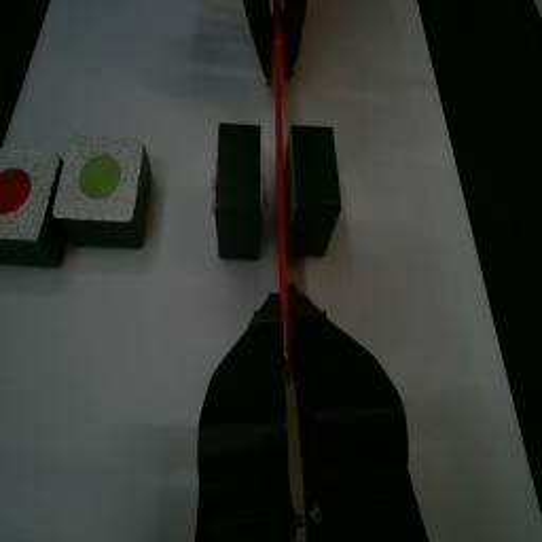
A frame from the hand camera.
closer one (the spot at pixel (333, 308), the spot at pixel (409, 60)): spot at pixel (333, 308)
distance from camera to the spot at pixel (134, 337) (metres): 0.142
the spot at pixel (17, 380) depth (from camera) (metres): 0.133
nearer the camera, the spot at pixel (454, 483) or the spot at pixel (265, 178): spot at pixel (454, 483)
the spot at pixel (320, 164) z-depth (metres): 0.141
